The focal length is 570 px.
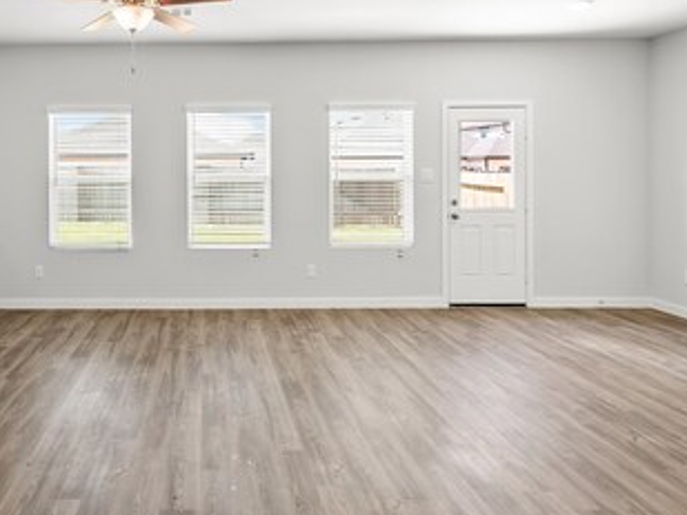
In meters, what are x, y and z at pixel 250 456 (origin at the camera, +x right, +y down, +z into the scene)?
(-0.48, 0.96, 2.87)

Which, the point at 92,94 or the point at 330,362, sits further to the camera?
the point at 92,94

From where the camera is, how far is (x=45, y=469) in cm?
252

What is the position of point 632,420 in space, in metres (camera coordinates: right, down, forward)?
(1.51, 0.88, 3.78)

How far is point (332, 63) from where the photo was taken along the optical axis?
235 inches

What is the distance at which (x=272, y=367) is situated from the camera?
4.22m

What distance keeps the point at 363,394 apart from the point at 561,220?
3738mm

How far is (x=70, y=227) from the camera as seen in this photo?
553 cm

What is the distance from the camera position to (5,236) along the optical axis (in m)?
5.35

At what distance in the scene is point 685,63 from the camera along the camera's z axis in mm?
6275

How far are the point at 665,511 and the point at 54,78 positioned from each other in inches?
223

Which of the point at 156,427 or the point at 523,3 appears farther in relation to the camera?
the point at 523,3

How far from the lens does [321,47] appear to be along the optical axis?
5.93m

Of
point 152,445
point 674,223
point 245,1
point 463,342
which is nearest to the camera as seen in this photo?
point 152,445

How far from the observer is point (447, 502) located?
2.66 m

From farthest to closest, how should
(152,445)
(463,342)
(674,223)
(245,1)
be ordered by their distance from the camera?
(674,223) > (463,342) > (245,1) > (152,445)

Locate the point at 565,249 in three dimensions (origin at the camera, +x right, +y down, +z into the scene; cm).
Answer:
(219, -13, 675)

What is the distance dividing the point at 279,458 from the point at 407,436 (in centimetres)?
74

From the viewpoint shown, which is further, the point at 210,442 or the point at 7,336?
the point at 7,336

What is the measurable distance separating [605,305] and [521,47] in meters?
2.82

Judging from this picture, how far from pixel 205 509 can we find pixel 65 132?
177 inches

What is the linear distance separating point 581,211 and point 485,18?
2.40 metres

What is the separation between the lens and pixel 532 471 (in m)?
3.03
